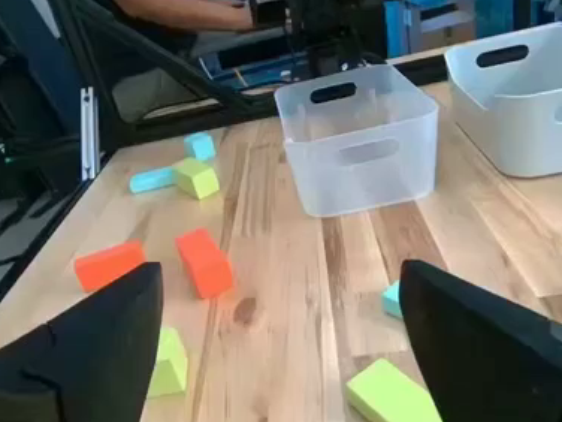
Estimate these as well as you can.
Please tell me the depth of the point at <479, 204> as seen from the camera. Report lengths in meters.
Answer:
0.438
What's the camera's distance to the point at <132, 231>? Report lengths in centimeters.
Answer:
52.5
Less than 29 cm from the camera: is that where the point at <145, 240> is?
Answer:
no
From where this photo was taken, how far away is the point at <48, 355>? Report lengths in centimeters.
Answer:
6.2
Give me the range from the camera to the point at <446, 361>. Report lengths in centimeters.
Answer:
9.1
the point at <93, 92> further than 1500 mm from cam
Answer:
no
